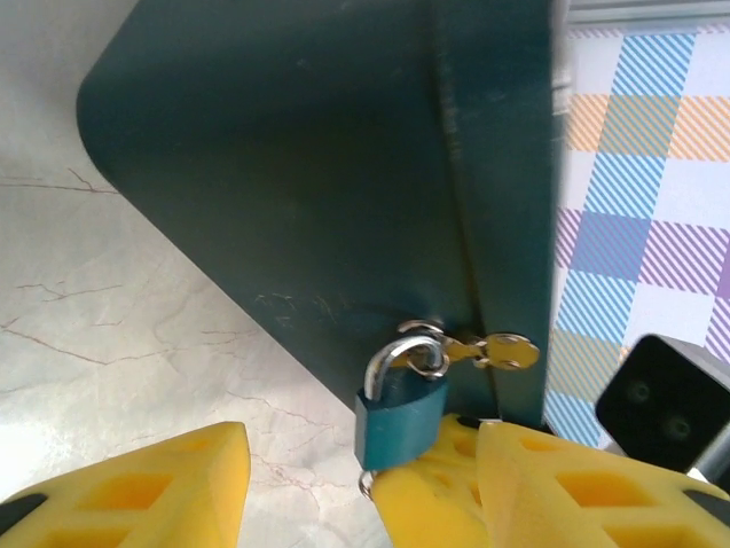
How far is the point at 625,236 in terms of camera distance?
628 mm

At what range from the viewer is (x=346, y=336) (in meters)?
0.130

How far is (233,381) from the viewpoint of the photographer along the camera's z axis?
18.2 cm

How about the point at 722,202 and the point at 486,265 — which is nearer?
the point at 486,265

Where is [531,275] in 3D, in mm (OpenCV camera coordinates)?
(33, 0, 89)

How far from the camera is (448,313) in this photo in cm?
10.6

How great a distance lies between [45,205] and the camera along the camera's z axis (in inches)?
4.25

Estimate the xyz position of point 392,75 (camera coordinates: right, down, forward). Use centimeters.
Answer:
(0.4, -2.7, 6.2)

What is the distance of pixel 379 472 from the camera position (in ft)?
0.434

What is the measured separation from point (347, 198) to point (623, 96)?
72.6 centimetres

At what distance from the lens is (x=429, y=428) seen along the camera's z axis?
0.408 ft

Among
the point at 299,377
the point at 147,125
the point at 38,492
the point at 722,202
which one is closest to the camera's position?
the point at 38,492

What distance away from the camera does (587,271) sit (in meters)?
0.643

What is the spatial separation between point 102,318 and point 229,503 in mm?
75

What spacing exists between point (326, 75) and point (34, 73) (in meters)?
0.079

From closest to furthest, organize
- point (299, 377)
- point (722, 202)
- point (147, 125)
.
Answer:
point (147, 125) → point (299, 377) → point (722, 202)

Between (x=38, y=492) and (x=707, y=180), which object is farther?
(x=707, y=180)

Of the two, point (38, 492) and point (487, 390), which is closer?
point (38, 492)

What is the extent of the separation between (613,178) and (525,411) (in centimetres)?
60.8

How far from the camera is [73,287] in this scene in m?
0.118

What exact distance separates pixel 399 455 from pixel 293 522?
0.165 m

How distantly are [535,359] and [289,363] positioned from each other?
0.423 ft

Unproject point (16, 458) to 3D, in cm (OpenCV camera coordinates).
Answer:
(-9.1, 4.8, 11.5)
